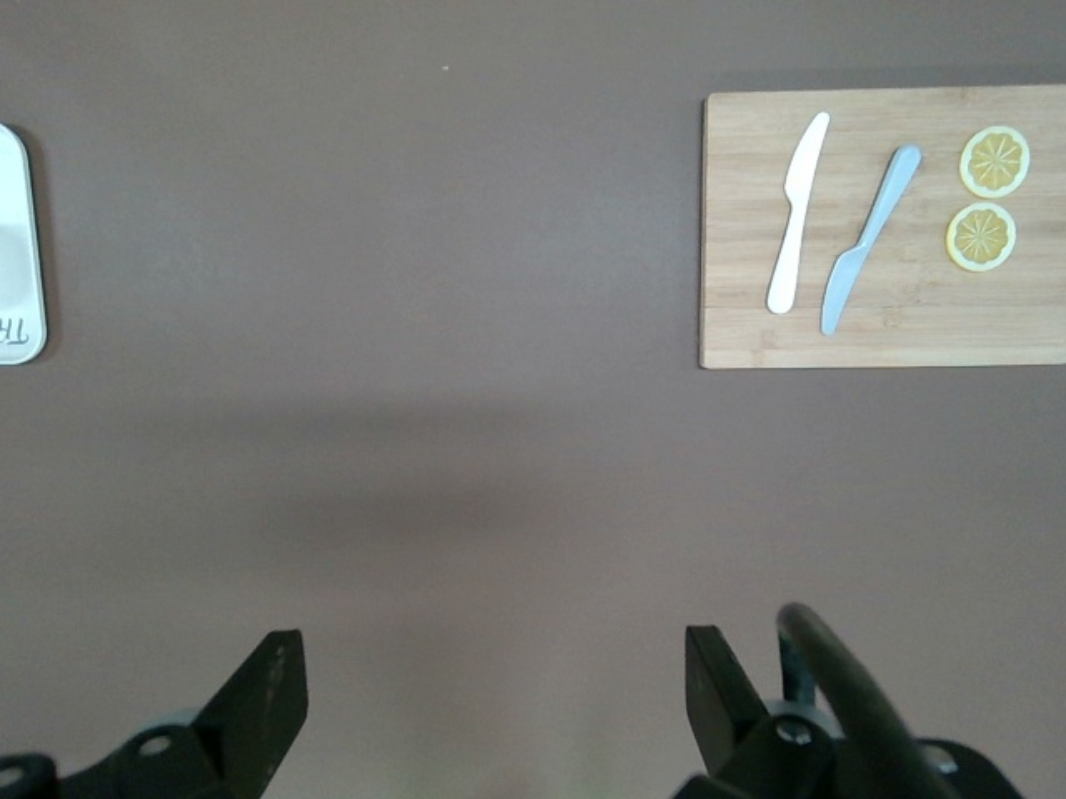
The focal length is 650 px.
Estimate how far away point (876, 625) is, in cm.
62.0
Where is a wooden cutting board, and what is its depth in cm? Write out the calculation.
Pixel: (916, 312)
Opposite edges: (883, 90), (883, 365)
Apparent size = 365 - 90 = 275 px
True size: about 23.5 cm
Distance = focal length * true size / apparent size = 650 * 23.5 / 275 = 55.5 cm
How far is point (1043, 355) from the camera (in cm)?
57.0
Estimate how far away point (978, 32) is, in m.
0.548
